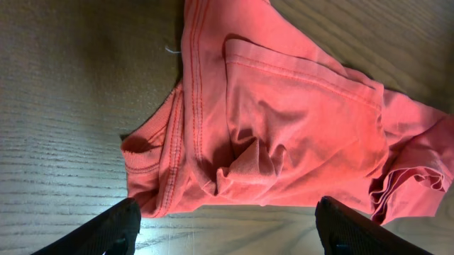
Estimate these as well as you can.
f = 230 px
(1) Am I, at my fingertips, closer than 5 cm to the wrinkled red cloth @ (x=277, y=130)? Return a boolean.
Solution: false
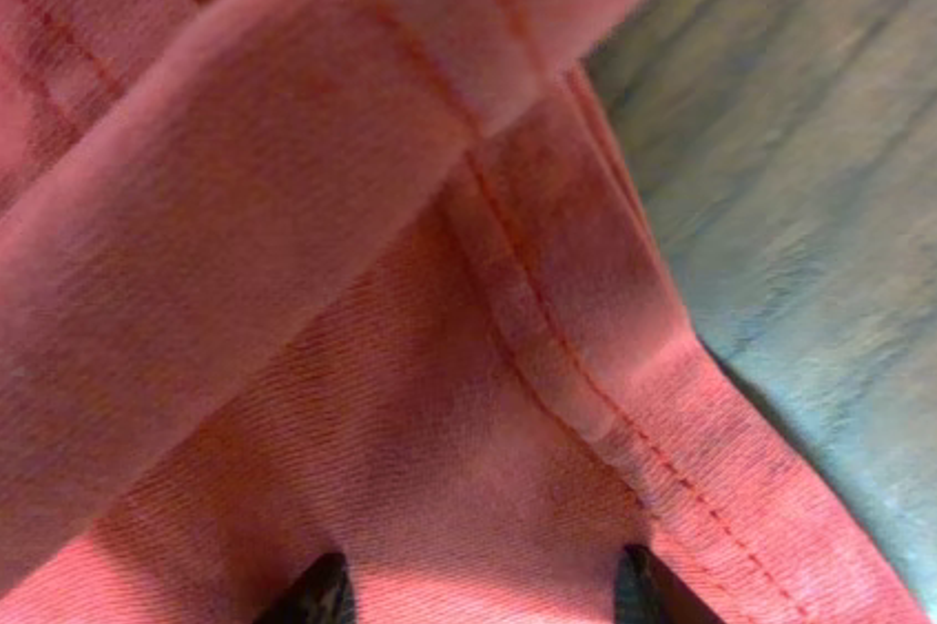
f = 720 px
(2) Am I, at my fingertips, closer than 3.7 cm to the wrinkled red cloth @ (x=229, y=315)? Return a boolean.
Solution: false
